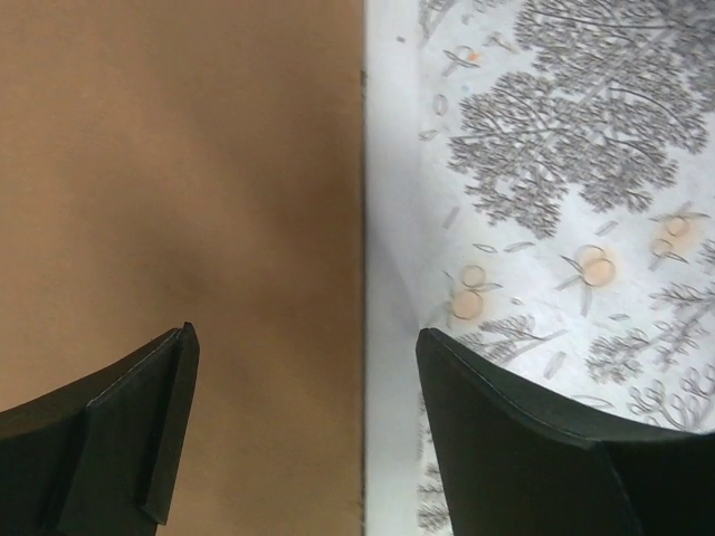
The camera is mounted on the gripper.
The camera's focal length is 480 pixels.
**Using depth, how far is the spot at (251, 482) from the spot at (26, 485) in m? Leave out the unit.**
0.112

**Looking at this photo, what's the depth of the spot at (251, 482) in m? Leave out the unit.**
0.158

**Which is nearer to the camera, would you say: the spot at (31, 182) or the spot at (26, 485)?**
spot at (26, 485)

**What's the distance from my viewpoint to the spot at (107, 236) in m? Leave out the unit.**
0.159

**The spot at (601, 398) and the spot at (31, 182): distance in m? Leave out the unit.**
0.220

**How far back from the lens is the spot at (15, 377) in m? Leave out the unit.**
0.164

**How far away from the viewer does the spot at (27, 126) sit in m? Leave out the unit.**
0.160

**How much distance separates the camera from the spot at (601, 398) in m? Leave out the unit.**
0.182

